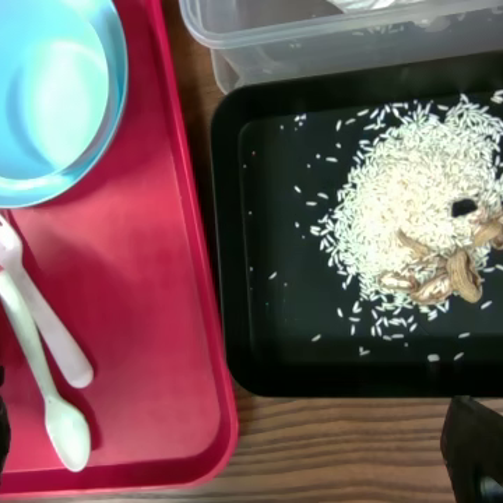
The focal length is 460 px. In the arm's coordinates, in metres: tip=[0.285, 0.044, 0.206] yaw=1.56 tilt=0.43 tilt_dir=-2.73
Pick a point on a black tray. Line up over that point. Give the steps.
Black tray: pixel (271, 281)
Going straight down, the gripper lands at: (285, 292)
Error right in the picture ≈ -0.009 m
Error up in the picture ≈ 0.007 m
Picture right, in the arm's axes = (cos(yaw), sin(yaw)) = (cos(1.56), sin(1.56)) = (0.011, 1.000)
Picture up, in the arm's axes = (-sin(yaw), cos(yaw)) = (-1.000, 0.011)
Move = error right · picture right + error up · picture up = -0.009 · (0.011, 1.000) + 0.007 · (-1.000, 0.011) = (-0.007, -0.009) m
Goal = tip + move = (0.285, 0.044) + (-0.007, -0.009) = (0.278, 0.035) m
Length of the move = √((-0.007)² + (-0.009)²) = 0.011 m
Lined up to begin with (within 0.02 m)? 0.011 < 0.02, so yes
